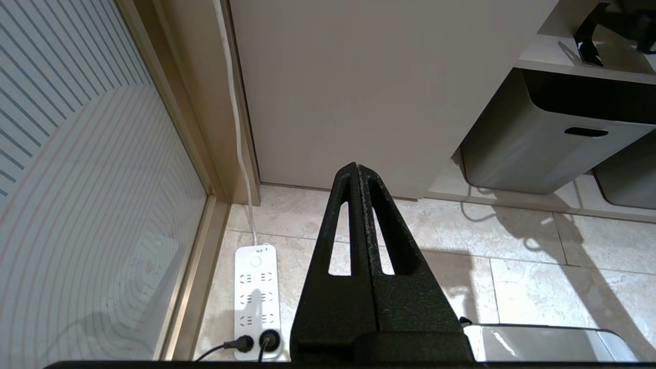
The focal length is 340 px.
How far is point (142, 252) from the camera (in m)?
0.450
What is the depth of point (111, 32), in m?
0.325
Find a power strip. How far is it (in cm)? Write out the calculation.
Location: (256, 262)
Edge pixels: (234, 302), (279, 302)
Apparent size = 279 - 234 = 45 px
Actual size: about 9.2 cm
Depth = focal length * actual size / apparent size = 340 * 9.2 / 45 = 69.5 cm
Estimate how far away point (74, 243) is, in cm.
31.4
